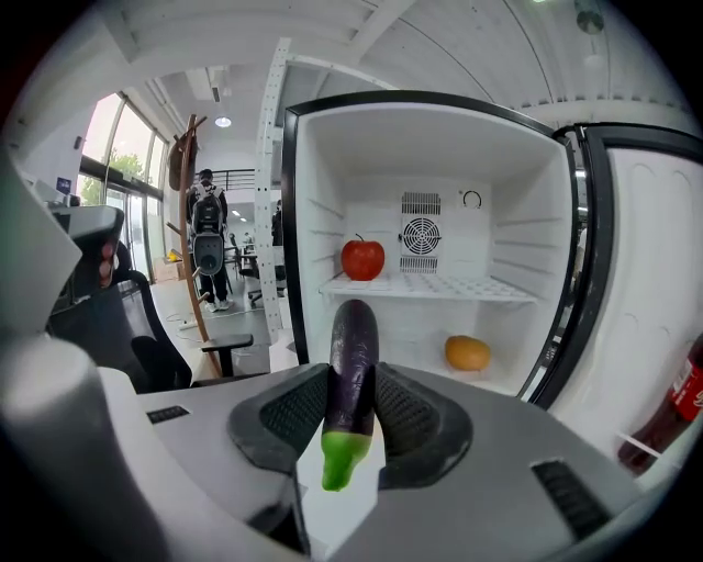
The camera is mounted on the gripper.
Tell me: the point at [341, 137] or the point at [495, 367], which is nearer the camera?
The point at [341, 137]
Point to the dark purple eggplant, then give the depth in inches.
[354, 352], 4.3in
Guess how far the orange is from the lens. [inches]
~10.3in
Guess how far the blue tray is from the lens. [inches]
I can't tell, because I don't see any blue tray.
At which pixel can you see a red apple, and how far away, in inches?
[363, 259], 10.9in
